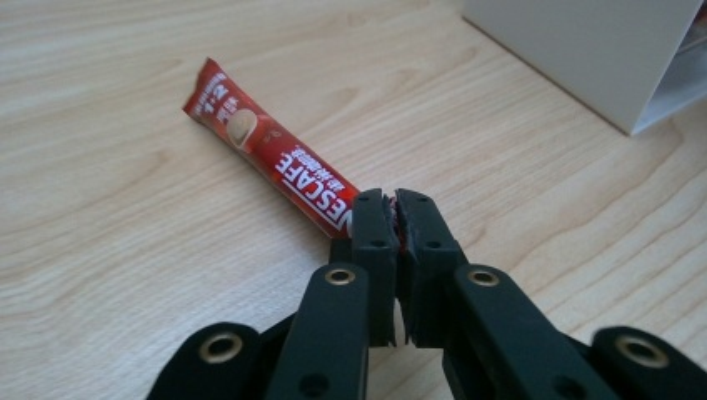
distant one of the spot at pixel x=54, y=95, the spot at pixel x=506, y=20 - The spot at pixel x=506, y=20
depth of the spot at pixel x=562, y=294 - 12.4 cm
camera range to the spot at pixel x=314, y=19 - 21.9 cm
